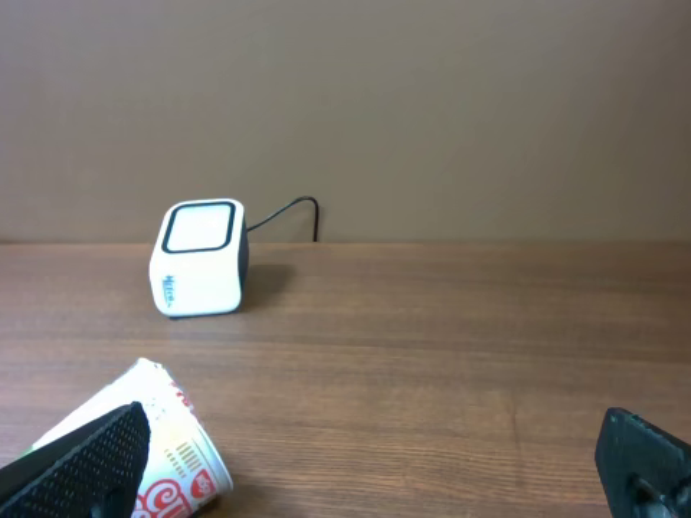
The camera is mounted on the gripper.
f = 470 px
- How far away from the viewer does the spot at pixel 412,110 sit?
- 22.1 inches
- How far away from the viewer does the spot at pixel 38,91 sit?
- 24.4 inches
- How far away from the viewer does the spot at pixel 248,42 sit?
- 21.8 inches
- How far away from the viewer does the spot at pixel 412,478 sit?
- 11.7 inches
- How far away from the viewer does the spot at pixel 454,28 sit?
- 20.2 inches
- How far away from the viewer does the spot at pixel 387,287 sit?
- 20.7 inches
